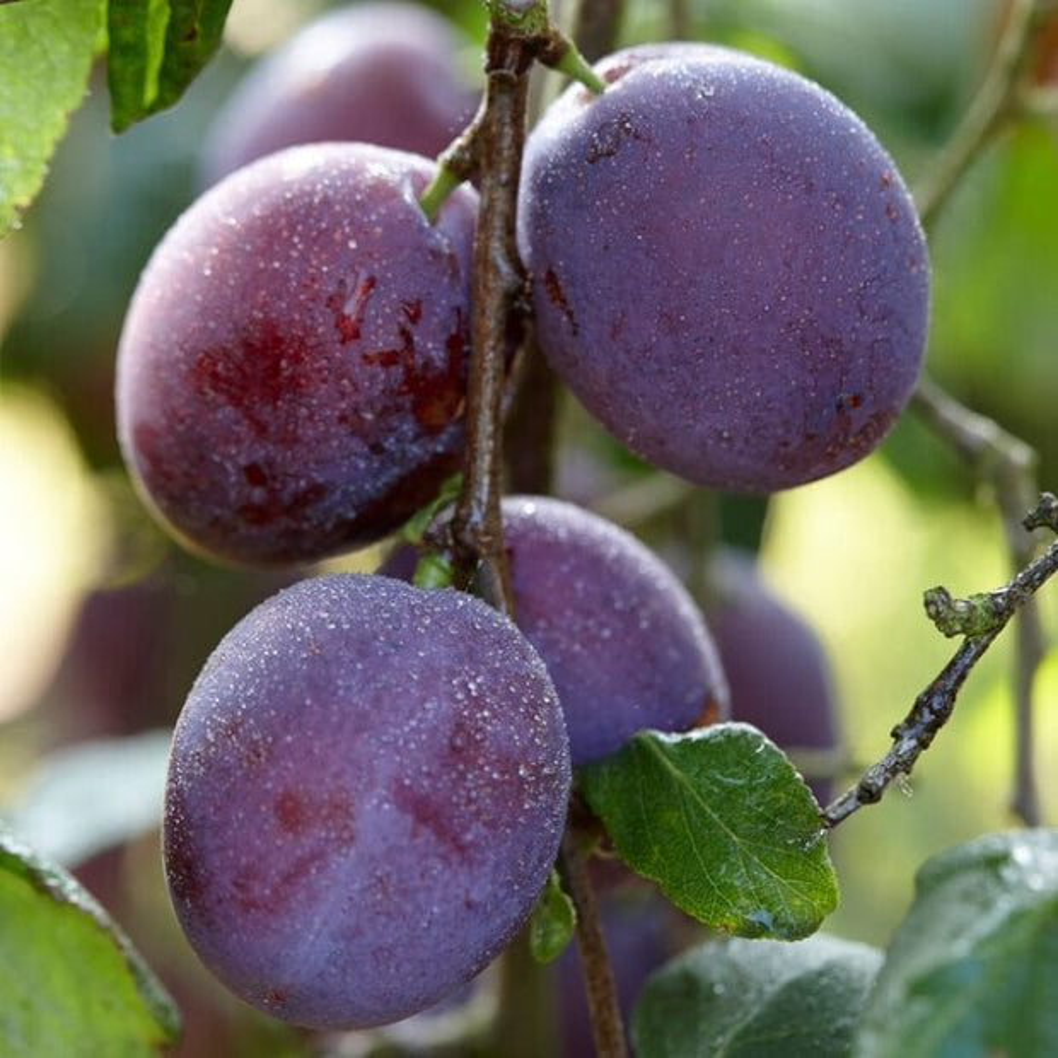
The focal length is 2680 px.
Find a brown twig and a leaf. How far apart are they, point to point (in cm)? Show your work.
Brown twig: pixel (494, 316), depth ≈ 31.9 cm
Leaf: pixel (717, 830), depth ≈ 31.5 cm
Gap in the image plane ≈ 6.6 cm
Depth gap = 31.9 − 31.5 = 0.4 cm
Total distance = √(gap in the image plane² + depth gap²) = √(6.6² + 0.4²) = 6.6 cm
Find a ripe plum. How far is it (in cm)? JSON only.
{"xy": [362, 799], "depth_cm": 29.0}
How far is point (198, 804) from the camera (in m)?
0.296
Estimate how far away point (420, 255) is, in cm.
32.7
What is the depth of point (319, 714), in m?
0.293
